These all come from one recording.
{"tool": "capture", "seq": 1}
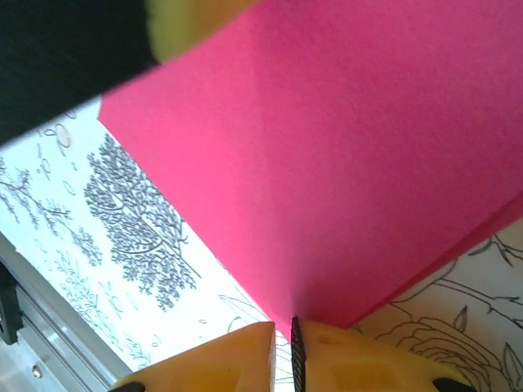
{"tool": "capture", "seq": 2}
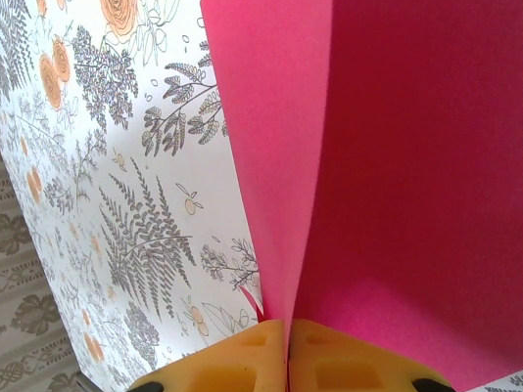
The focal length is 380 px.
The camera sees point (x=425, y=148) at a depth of 83 mm.
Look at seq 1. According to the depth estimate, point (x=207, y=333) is 128 mm from the camera.
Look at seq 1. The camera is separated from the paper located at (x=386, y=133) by 67 mm.
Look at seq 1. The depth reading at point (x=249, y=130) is 86 mm.
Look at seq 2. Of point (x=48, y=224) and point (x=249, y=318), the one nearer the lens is point (x=249, y=318).
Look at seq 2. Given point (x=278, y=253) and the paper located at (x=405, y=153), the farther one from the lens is point (x=278, y=253).
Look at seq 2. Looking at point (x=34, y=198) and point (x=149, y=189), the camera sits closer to point (x=149, y=189).
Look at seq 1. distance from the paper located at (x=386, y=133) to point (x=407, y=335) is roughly 43 mm
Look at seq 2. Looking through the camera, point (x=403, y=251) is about 94 mm away.
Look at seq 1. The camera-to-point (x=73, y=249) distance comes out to 174 mm.
